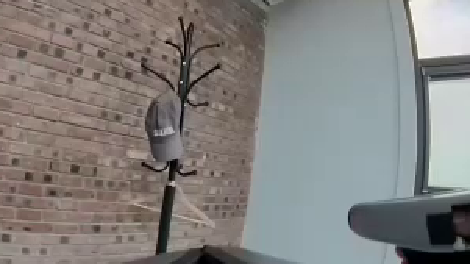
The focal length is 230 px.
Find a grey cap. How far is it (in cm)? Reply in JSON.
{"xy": [163, 119], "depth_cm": 92.3}
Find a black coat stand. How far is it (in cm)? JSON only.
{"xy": [188, 55], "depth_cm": 113.5}
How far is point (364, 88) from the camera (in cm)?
144.3
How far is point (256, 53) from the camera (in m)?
2.013
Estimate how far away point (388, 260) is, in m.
1.084
